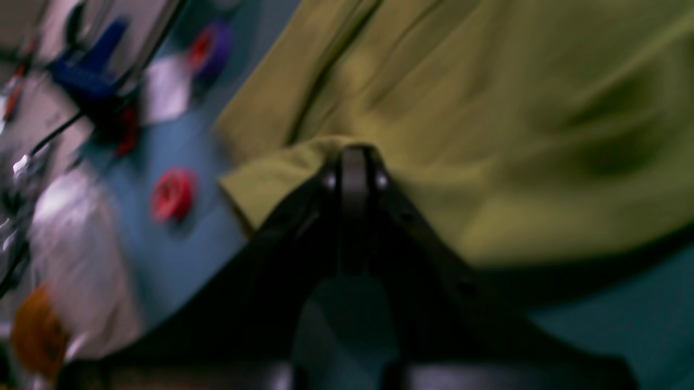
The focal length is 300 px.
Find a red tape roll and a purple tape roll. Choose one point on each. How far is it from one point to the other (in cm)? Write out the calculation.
Red tape roll: at (172, 194), depth ≈ 28.7 cm
Purple tape roll: at (210, 50), depth ≈ 29.0 cm
Offset across the image ≈ 14.7 cm
Depth offset = 29.0 - 28.7 = 0.3 cm
Straight-line distance = √(offset across the image² + depth offset²) = √(14.7² + 0.3²) = 14.7 cm
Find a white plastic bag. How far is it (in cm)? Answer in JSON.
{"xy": [78, 260], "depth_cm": 26.8}
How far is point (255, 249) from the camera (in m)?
0.07
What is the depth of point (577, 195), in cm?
12.1
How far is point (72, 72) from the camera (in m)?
0.34
